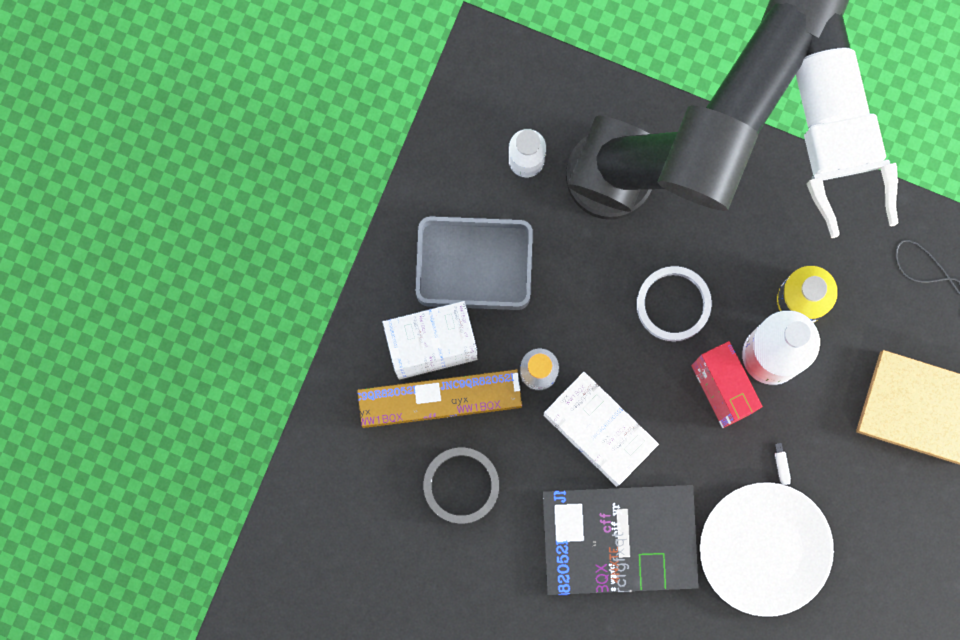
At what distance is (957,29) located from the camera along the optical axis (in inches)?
171.34

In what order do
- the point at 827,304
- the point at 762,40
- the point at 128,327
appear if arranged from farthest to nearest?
the point at 128,327
the point at 827,304
the point at 762,40

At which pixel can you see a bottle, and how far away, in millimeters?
(808, 292), 3405 millimeters

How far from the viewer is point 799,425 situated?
352.7cm

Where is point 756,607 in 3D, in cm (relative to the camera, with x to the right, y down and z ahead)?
(34.5, 35.9, 348.6)

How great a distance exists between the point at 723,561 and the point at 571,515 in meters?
0.199

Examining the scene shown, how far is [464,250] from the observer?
3546 millimetres

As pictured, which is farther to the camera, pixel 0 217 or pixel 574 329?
pixel 0 217

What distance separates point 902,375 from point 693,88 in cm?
96.7

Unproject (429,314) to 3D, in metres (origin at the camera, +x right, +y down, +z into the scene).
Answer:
(-0.061, -0.007, 3.382)

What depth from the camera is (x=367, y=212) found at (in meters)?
4.330

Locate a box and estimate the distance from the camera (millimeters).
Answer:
(430, 340), 3379 millimeters

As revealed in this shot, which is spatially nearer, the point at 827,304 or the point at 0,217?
the point at 827,304

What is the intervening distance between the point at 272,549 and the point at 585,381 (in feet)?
1.473

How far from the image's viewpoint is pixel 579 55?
357.2cm

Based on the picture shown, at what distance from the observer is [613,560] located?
11.461 ft

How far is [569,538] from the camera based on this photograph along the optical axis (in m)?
3.496

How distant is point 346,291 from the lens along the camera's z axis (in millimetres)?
3545

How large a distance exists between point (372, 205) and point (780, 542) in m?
1.086
